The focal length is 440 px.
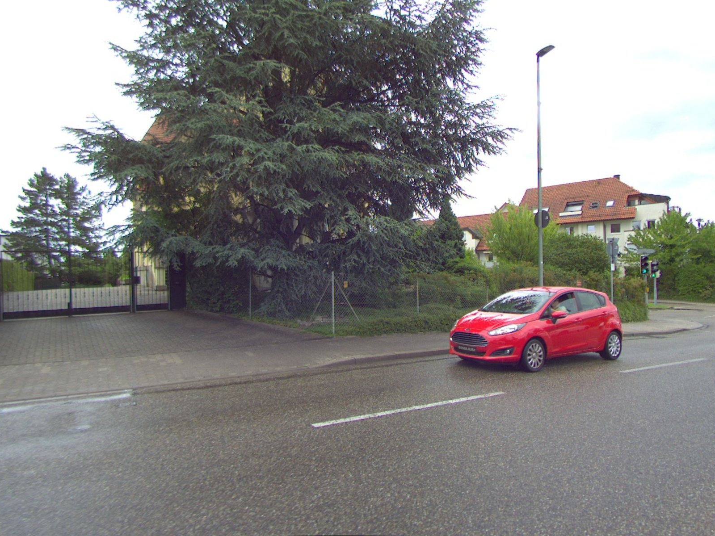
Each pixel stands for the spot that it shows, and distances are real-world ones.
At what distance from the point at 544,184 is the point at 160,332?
63.0 metres

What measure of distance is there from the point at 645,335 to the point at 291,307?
33.5 ft

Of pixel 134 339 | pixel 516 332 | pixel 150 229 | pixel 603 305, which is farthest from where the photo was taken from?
pixel 150 229

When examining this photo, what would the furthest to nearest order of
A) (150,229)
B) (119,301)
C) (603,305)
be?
(119,301), (150,229), (603,305)

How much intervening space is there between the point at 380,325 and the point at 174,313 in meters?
6.36

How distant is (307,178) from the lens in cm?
1071

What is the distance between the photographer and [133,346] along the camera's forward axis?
9.12 m

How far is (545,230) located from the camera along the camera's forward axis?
2363cm

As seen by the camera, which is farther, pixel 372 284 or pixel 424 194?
pixel 424 194

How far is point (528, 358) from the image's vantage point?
804 cm

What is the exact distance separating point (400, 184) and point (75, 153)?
9047mm

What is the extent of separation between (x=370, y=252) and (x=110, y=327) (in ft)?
22.7

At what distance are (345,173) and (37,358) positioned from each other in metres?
8.37

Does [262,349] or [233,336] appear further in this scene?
[233,336]

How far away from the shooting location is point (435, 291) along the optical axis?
15.7 meters

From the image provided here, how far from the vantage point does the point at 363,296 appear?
1444 cm

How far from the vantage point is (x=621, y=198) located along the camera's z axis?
54.1 metres

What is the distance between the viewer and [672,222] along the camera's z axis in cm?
4432

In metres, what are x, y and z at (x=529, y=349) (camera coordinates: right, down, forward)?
(3.03, 1.38, 7.88)

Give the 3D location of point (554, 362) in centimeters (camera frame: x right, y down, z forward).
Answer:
(355, 165, 807)

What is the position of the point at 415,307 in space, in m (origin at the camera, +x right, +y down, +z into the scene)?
(1.85, 1.21, 14.18)

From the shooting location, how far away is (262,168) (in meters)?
9.99

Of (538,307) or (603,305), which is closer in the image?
(603,305)
